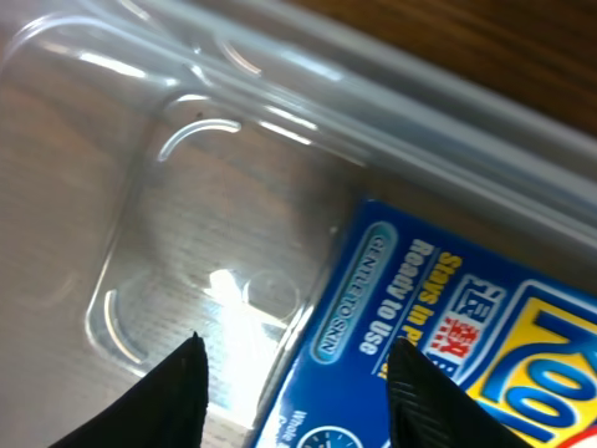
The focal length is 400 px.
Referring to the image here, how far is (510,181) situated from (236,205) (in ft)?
0.312

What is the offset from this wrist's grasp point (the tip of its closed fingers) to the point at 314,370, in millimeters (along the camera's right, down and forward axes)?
(5, 9, 24)

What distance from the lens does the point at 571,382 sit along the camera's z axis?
113 mm

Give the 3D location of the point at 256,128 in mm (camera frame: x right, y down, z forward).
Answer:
(-15, -33, 141)

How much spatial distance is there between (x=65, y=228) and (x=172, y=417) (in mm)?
112

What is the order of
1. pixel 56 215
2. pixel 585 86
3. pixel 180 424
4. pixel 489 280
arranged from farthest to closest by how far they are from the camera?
pixel 56 215, pixel 585 86, pixel 489 280, pixel 180 424

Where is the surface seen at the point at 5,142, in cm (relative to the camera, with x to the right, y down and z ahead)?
(-11.0, -3.0, 14.9)

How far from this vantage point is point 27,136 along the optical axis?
148 mm

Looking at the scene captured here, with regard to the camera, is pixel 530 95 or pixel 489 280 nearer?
pixel 489 280

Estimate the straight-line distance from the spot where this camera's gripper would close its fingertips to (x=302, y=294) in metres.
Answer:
0.055

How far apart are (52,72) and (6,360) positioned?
0.384ft

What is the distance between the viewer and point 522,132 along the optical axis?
13.4 centimetres

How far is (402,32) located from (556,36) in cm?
4.9

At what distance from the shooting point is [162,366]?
0.076 metres

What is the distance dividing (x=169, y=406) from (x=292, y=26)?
11.9 centimetres

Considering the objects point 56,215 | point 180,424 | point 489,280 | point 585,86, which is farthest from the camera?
point 56,215

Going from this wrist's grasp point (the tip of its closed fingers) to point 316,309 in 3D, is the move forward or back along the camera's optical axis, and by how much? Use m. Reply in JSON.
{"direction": "forward", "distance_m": 0.022}

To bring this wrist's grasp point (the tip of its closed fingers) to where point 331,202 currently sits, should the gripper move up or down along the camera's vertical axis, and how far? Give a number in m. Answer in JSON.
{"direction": "up", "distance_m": 0.042}

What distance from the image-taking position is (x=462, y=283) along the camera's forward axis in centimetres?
11.0

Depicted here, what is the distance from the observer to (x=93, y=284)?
15.6 cm

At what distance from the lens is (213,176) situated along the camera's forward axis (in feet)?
0.475

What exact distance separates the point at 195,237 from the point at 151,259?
20 mm

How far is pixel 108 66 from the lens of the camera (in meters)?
0.141

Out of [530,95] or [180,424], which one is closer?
[180,424]

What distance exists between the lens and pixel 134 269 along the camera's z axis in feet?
0.503

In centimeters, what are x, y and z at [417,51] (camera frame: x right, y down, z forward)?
(3.9, -5.7, 13.3)
